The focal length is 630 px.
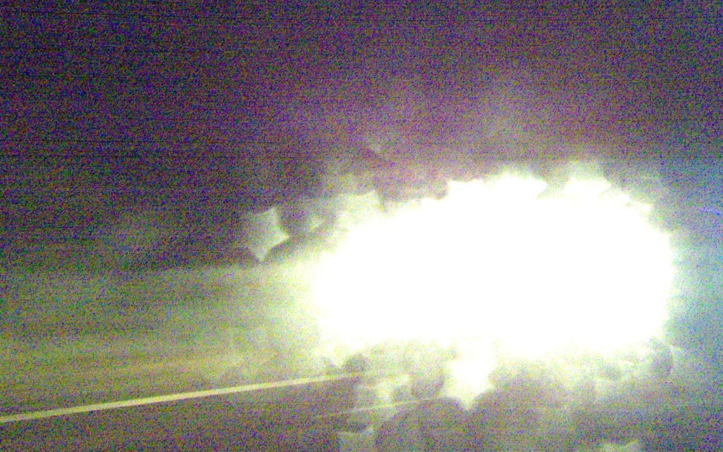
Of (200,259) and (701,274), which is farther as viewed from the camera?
(200,259)

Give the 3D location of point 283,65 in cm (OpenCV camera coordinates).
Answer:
(-159, -322, 1331)

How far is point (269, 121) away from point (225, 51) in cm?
291

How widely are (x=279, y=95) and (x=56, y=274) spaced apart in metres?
5.84

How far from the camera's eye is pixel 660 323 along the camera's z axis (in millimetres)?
4167

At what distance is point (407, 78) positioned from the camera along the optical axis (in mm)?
15652

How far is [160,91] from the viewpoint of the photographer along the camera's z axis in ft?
41.2

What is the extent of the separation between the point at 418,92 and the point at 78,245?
8.82 meters

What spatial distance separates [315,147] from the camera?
1238 centimetres

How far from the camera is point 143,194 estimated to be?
10.4 m

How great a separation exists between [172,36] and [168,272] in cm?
489

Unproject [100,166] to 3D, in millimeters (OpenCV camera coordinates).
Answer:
(-4084, -933, 10686)

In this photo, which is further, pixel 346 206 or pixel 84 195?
pixel 346 206

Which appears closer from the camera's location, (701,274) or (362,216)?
(701,274)

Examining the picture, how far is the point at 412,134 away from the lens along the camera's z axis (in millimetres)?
13240

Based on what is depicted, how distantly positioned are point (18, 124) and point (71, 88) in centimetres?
145

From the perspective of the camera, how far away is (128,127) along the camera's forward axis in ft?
38.1

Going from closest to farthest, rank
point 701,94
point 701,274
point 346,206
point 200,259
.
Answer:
point 701,274
point 200,259
point 346,206
point 701,94

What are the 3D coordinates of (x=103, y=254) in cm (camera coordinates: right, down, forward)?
(-341, 35, 906)

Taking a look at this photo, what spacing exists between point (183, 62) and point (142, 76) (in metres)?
0.79

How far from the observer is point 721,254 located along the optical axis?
439 centimetres

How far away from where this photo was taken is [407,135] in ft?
43.7

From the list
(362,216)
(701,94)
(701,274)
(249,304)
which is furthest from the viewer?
(701,94)
